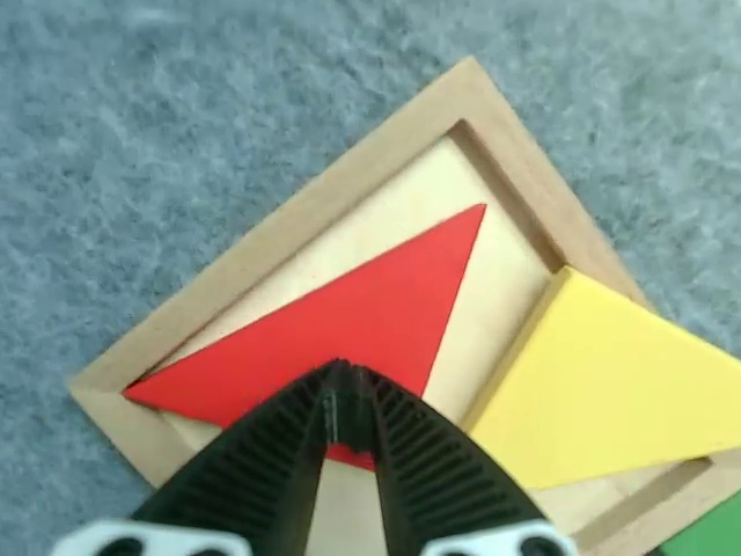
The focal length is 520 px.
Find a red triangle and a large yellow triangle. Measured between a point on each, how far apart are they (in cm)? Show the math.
Red triangle: at (383, 302), depth ~ 12.5 cm
Large yellow triangle: at (602, 383), depth ~ 12.1 cm
Offset in the image plane ~ 5.4 cm
Depth offset = 12.5 - 12.1 = 0.4 cm
Total distance = sqrt(offset in the image plane**2 + depth offset**2) = sqrt(5.4**2 + 0.4**2) = 5.4 cm
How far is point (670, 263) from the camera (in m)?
0.127
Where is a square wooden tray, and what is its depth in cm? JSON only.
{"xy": [302, 207], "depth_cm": 11.7}
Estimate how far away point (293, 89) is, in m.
0.123
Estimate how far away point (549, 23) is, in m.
0.121
